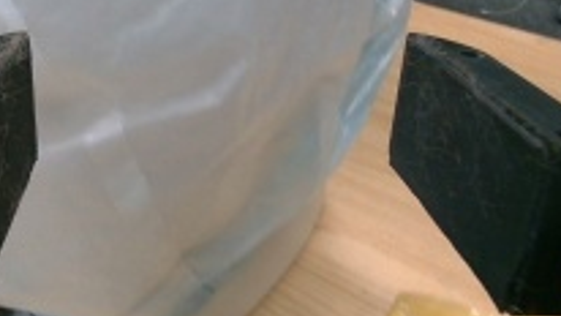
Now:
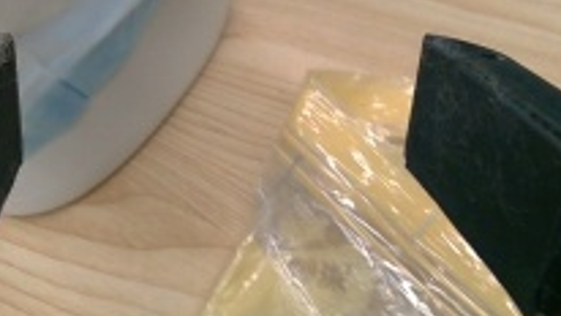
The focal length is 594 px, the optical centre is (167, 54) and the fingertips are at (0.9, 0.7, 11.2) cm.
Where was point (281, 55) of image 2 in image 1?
[365, 255]
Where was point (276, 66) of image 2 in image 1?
[360, 265]
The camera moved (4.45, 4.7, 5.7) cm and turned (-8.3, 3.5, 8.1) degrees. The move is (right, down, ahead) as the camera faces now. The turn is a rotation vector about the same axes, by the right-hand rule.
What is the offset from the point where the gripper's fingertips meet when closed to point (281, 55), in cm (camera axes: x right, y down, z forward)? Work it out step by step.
Same point in image 1: (365, 255)
Lens distortion: small
Corrected for the turn = (365, 255) rotated by (8.3, -3.5, -8.1) degrees = (339, 135)
Shift in y = 135 - 55 = 80 px
Pixels from centre = 135 - 54 = 81 px
Depth = (focal length * move down - pixels from centre * move ahead) / shift = (594 * 4.7 - 81 * 5.7) / 80 = (2791.8 - 461.7) / 80 = 2330.1 / 80 = 29.1 cm
Right of the camera = (x - centre x) * depth / focal length = (281 - 167) * 29.1 / 594 = 5.6 cm
Down from the camera = (y - centre y) * depth / focal length = (55 - 54) * 29.1 / 594 = 0.0 cm
From the fingertips = (right, down, depth) - fingertips = (5.6, 0.0, 29.1) - (0.9, 0.7, 11.2) = (4.7, -0.7, 17.9) cm
Between the fingers? no
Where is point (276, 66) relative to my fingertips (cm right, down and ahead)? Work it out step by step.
Same point in image 1: (360, 265)
Lens distortion: small
Corrected for the turn = (360, 265) rotated by (8.3, -3.5, -8.1) degrees = (335, 145)
Shift in y = 145 - 66 = 79 px
Pixels from centre = 145 - 54 = 91 px
Depth = (focal length * move down - pixels from centre * move ahead) / shift = (594 * 4.7 - 91 * 5.7) / 79 = (2791.8 - 518.7) / 79 = 2273.1 / 79 = 28.8 cm
Right of the camera = (x - centre x) * depth / focal length = (276 - 167) * 28.8 / 594 = 5.3 cm
Down from the camera = (y - centre y) * depth / focal length = (66 - 54) * 28.8 / 594 = 0.6 cm
From the fingertips = (right, down, depth) - fingertips = (5.3, 0.6, 28.8) - (0.9, 0.7, 11.2) = (4.4, -0.1, 17.6) cm
Between the fingers? no
